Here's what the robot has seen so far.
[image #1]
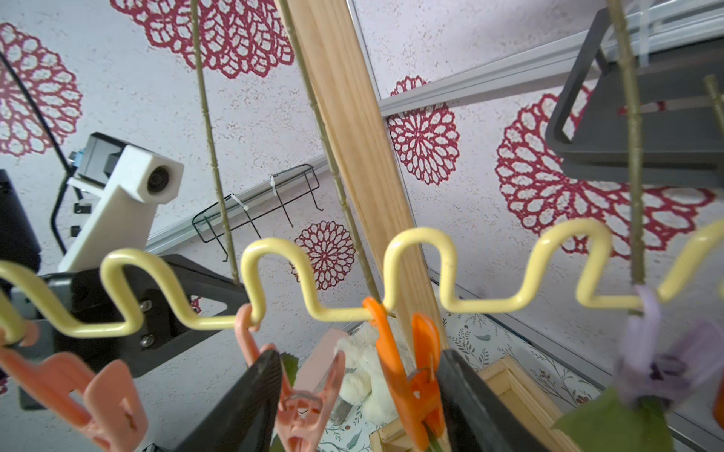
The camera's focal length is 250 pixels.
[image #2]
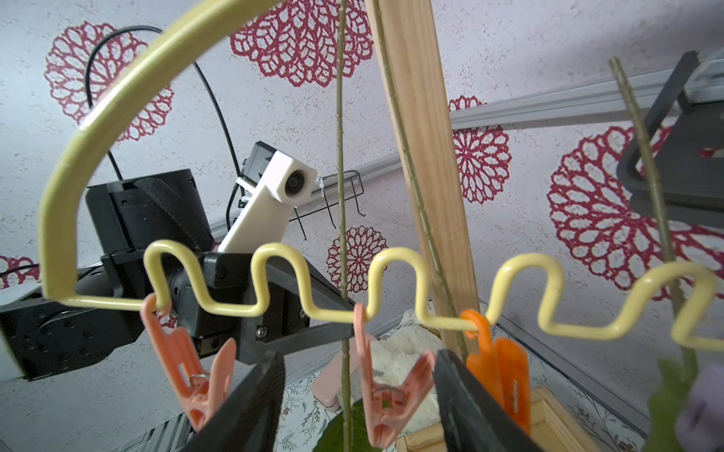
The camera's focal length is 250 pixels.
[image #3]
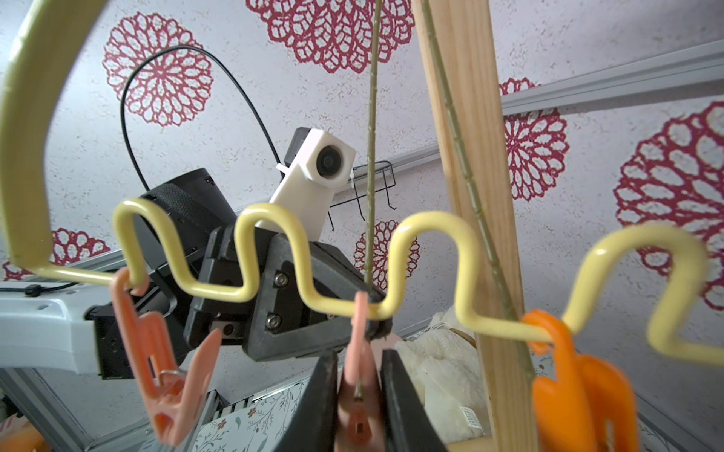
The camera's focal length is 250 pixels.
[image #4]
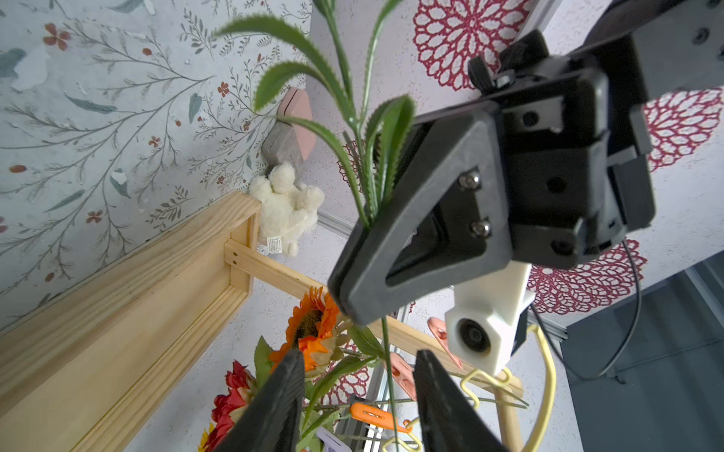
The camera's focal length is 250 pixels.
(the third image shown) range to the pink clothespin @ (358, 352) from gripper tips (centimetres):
1.8
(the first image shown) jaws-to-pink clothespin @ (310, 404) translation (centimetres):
2.1 left; 2.2 down; 0.1 back
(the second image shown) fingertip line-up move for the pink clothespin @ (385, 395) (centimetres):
1.2 right; 3.2 down
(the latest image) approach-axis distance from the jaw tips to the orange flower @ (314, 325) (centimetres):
11.7
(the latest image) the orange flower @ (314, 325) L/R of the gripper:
left
